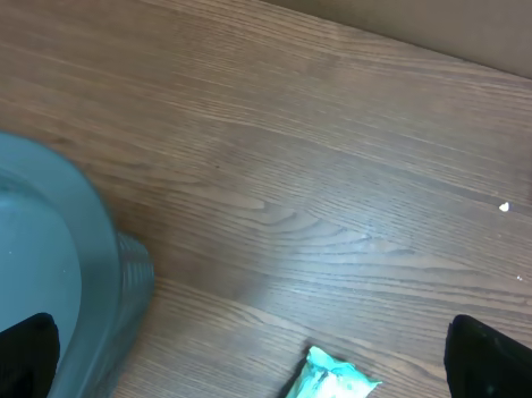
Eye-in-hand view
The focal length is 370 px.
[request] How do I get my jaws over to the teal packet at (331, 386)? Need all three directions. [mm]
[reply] 90 millimetres right; 270 millimetres down; 193 millimetres forward
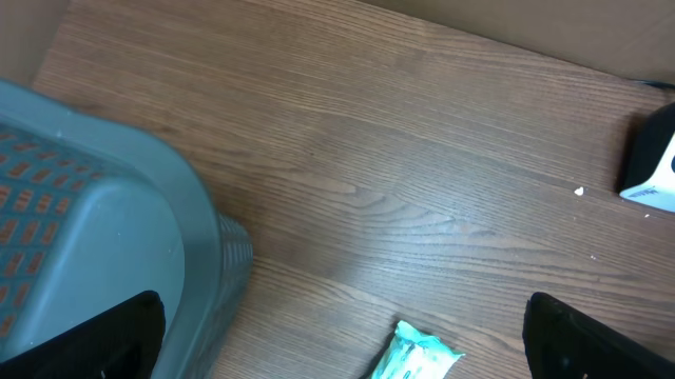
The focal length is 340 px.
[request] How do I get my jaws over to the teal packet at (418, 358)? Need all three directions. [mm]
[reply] 90 millimetres right; 269 millimetres down; 192 millimetres forward
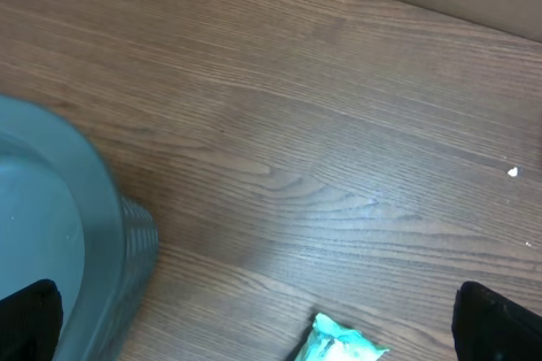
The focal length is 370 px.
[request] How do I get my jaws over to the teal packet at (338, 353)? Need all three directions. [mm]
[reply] 90 millimetres right; 270 millimetres down; 192 millimetres forward
